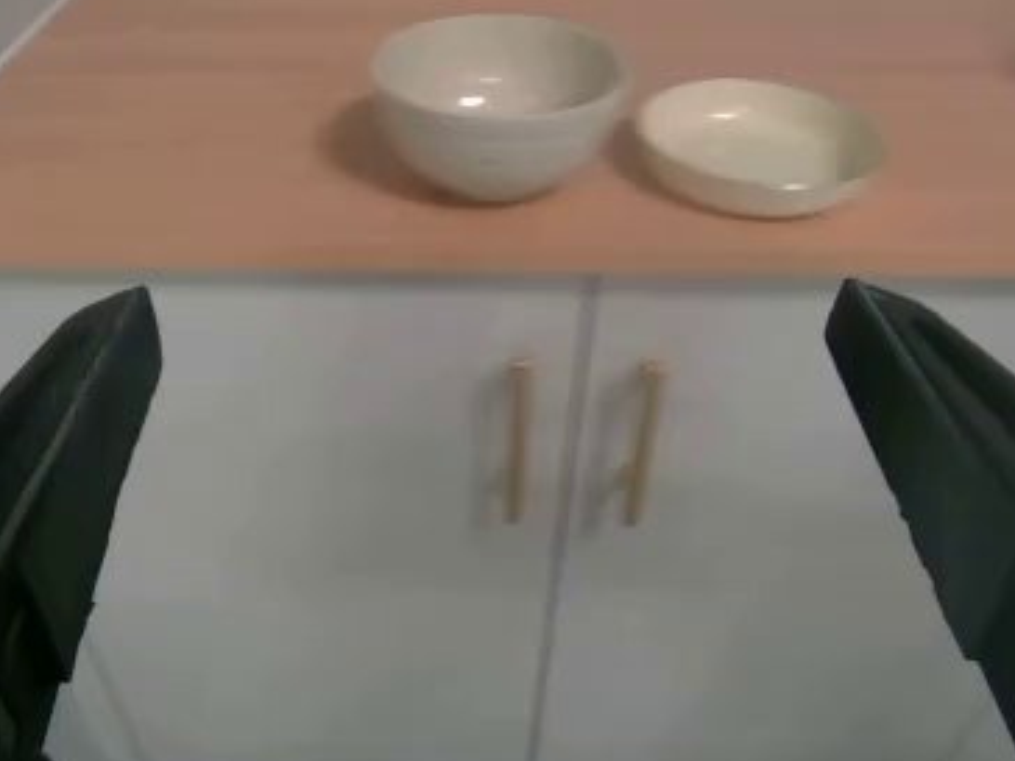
the handle at pixel (653, 374) camera depth (centimetres): 52.2
the round cream ceramic bowl at pixel (500, 85) width (centimetres): 11.9
